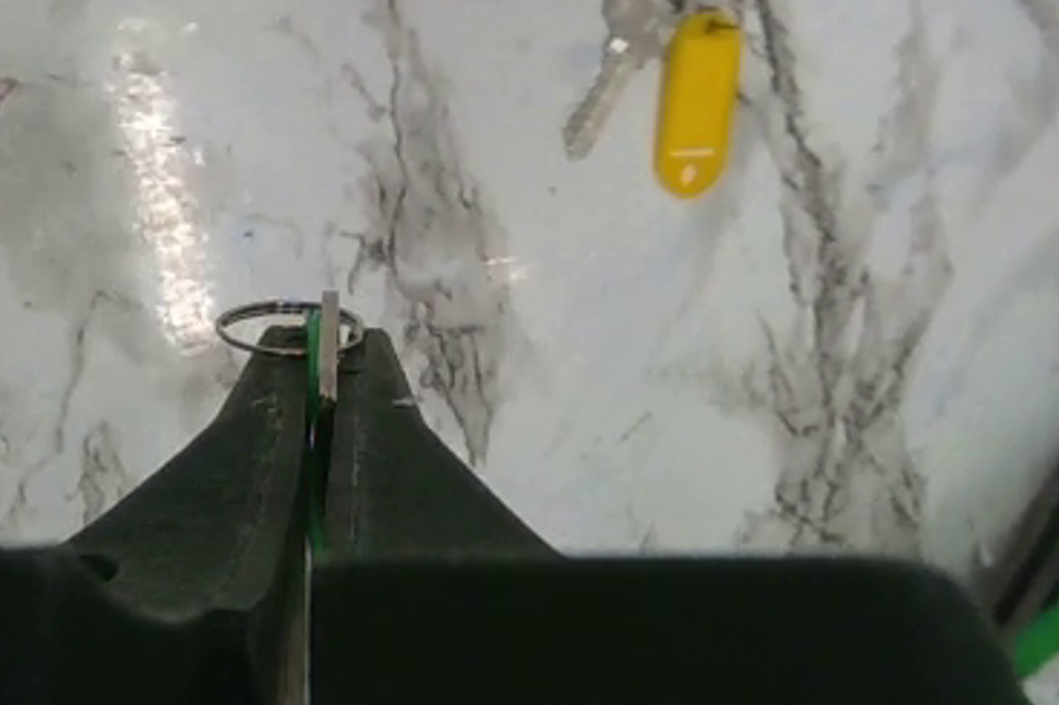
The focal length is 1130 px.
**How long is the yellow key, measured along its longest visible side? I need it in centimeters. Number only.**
4.9

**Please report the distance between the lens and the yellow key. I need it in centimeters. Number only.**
29.0

